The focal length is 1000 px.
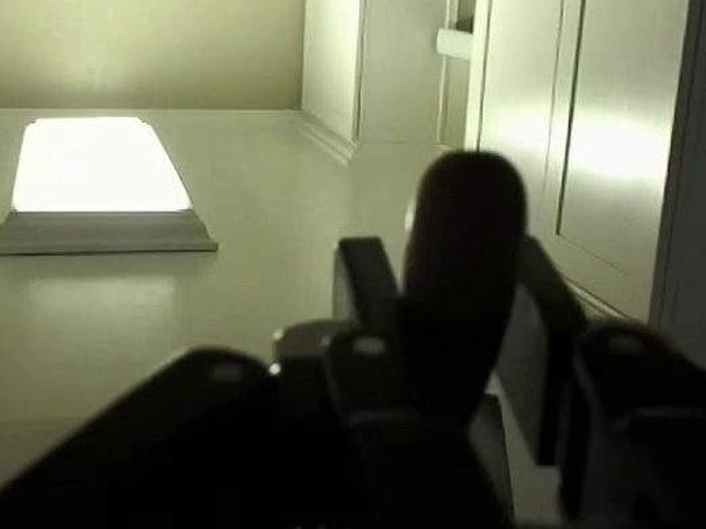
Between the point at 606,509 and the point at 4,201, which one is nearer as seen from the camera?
the point at 606,509

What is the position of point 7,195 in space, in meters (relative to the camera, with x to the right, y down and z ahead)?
(-0.961, -0.193, 2.695)

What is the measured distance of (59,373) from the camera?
163.3 centimetres

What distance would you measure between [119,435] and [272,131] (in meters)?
3.660

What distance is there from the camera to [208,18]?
3.731m

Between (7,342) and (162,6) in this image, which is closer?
(7,342)

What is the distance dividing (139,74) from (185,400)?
3.769 m

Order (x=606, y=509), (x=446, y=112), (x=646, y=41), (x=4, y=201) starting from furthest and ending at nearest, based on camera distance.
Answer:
1. (x=446, y=112)
2. (x=4, y=201)
3. (x=646, y=41)
4. (x=606, y=509)

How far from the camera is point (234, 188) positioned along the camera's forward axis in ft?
9.385

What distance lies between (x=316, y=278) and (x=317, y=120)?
5.570ft

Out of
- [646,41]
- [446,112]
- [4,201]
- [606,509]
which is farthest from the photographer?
[446,112]

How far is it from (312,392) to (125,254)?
2.181 meters

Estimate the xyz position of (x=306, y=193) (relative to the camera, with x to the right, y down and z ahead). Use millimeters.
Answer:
(-135, -203, 2841)

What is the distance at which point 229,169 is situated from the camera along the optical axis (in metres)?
3.082

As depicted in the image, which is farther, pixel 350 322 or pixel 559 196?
pixel 559 196

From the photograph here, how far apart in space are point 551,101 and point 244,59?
6.523 feet

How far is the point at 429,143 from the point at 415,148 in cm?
5.9

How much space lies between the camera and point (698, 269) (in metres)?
1.736

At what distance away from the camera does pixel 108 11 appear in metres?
3.628

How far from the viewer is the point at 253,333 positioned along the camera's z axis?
183.1 cm

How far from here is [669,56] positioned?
1.674 m

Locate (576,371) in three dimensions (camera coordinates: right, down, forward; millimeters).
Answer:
(29, 14, 133)

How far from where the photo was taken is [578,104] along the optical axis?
6.404 ft
